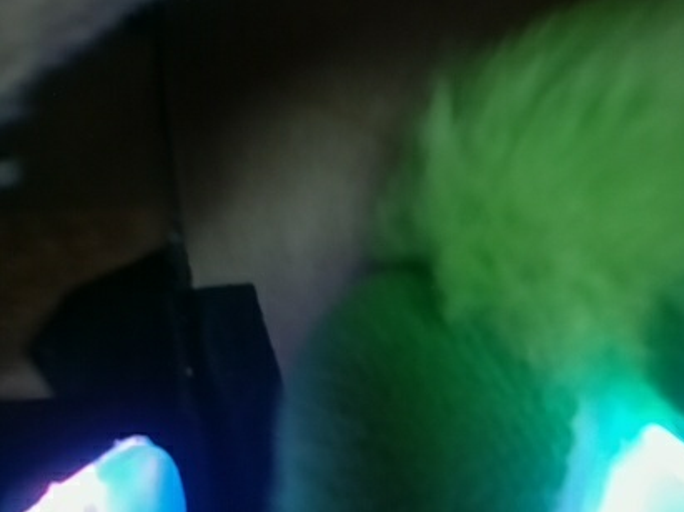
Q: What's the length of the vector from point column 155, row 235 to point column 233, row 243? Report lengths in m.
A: About 0.014m
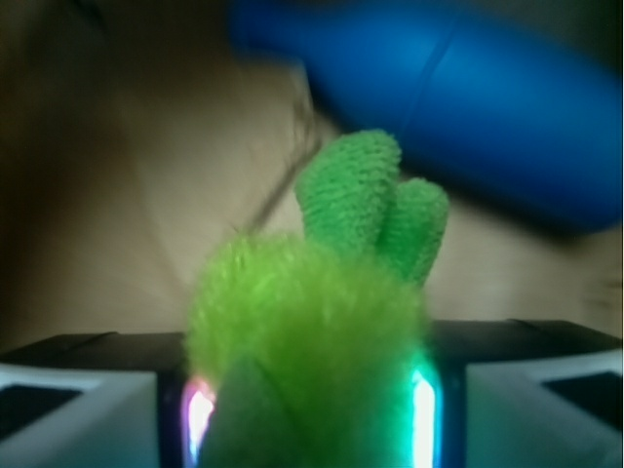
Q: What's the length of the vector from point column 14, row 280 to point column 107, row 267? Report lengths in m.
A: About 0.036m
